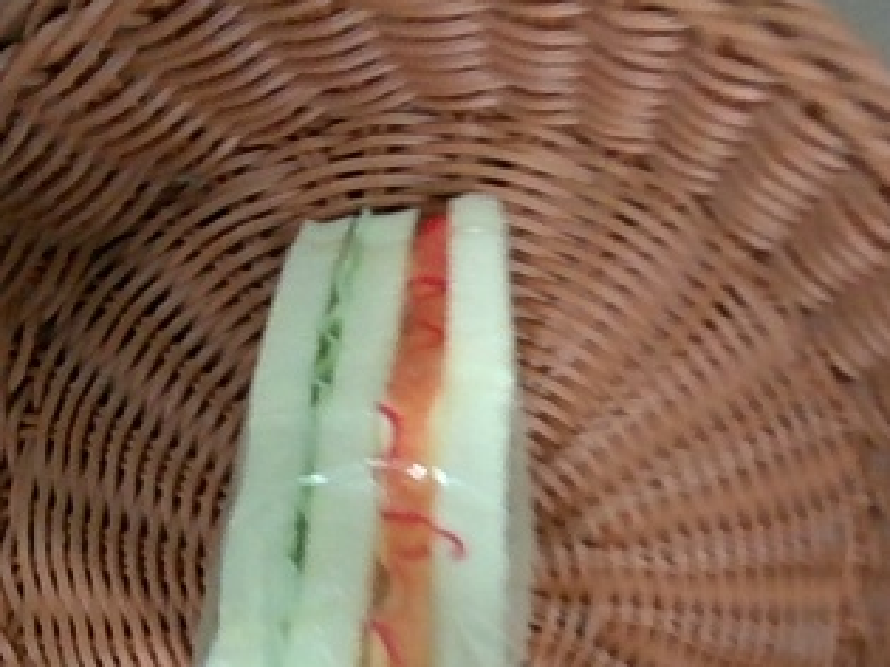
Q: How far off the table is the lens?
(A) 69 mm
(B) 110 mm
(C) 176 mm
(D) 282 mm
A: (D)
